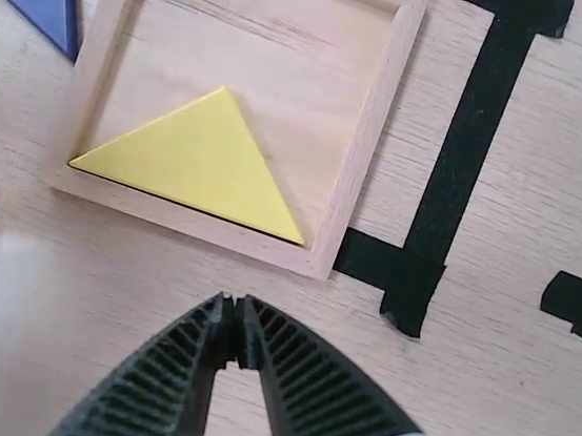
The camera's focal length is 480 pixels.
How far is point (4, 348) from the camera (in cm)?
19.5
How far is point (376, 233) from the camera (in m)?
0.197
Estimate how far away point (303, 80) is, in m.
0.194
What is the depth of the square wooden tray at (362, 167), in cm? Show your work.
True size ~ 12.1 cm
Edges: (85, 40), (378, 142)
Size in pixels = sqrt((378 - 85)**2 + (142 - 40)**2) = 310 px
Depth = focal length * true size / size in pixels = 480 * 12.1 / 310 = 18.7 cm
